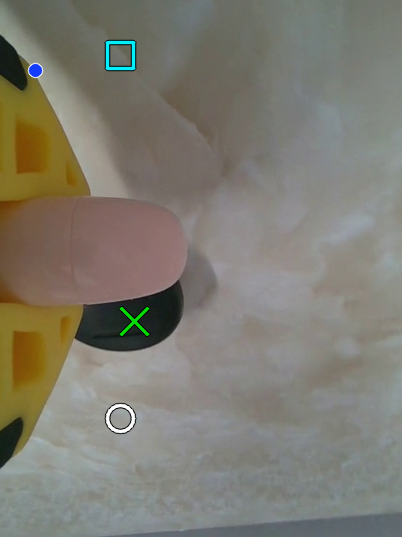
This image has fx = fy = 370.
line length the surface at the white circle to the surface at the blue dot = 21 cm
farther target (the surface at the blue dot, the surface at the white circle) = the surface at the white circle
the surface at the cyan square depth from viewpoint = 9 cm
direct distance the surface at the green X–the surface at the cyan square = 9 cm
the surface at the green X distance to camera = 14 cm
